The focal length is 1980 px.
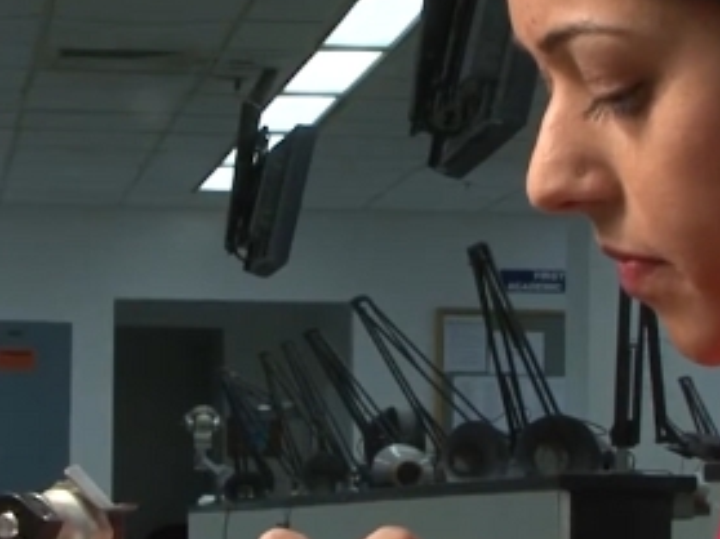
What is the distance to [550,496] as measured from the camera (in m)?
4.49

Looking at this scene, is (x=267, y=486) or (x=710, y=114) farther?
(x=267, y=486)

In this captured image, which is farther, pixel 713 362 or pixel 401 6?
pixel 401 6

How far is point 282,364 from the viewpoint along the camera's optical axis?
44.0ft

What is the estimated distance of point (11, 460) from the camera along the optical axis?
12.4m

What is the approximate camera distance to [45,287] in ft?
41.9

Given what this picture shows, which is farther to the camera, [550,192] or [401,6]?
[401,6]

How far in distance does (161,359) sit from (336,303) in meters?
1.85

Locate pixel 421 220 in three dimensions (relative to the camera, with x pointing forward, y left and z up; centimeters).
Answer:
(1308, -41, 32)

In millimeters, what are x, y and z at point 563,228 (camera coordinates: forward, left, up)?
(12126, -1240, 249)

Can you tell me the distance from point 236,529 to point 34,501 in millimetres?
6884

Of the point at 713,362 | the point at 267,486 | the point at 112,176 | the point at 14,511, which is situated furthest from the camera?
the point at 112,176

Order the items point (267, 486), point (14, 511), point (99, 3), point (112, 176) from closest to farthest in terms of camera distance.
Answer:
point (14, 511) → point (99, 3) → point (267, 486) → point (112, 176)

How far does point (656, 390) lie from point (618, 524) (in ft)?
7.01

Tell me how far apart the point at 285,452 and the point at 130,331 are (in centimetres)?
514

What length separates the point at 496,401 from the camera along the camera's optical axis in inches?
503

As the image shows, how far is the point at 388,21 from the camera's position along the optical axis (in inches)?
316

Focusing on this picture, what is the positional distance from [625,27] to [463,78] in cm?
481

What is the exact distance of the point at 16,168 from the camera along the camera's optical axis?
11433 millimetres

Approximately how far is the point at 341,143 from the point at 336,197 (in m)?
1.84

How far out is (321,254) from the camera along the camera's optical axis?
13.0 meters

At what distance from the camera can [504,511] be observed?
4.69m

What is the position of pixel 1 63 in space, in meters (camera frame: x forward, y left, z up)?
(8.69, 1.57, 0.90)
